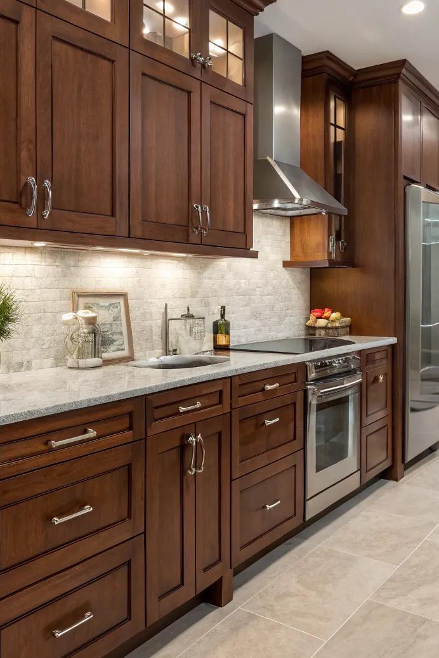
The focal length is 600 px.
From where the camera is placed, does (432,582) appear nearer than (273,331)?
Yes

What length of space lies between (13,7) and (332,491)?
2.73 meters

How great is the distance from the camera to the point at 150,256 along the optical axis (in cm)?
298

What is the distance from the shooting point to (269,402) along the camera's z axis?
9.02 ft

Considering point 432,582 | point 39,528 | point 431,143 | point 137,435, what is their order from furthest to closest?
point 431,143 > point 432,582 > point 137,435 > point 39,528

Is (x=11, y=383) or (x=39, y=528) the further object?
(x=11, y=383)

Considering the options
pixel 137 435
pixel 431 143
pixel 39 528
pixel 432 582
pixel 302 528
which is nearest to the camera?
pixel 39 528

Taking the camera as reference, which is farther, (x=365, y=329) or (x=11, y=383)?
(x=365, y=329)

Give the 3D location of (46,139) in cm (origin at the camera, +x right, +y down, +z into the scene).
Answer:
(-58, -64, 200)

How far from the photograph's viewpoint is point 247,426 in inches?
102

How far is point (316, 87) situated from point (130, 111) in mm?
1989

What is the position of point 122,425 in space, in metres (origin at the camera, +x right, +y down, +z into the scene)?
(-0.31, 0.30, 1.95)

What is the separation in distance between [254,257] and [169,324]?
1.82ft

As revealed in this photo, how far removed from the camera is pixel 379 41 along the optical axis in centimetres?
358

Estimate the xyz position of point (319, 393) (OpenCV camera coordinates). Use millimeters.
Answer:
(510, 325, 3124)

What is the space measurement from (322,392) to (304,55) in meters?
2.21

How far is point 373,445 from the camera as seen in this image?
12.6 ft

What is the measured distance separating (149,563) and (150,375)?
64 cm

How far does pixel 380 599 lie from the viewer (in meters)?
2.58

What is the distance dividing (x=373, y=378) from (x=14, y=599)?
2.67 m

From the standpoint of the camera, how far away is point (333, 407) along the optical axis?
3316 millimetres

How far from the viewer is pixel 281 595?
259cm

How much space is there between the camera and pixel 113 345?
8.95 feet
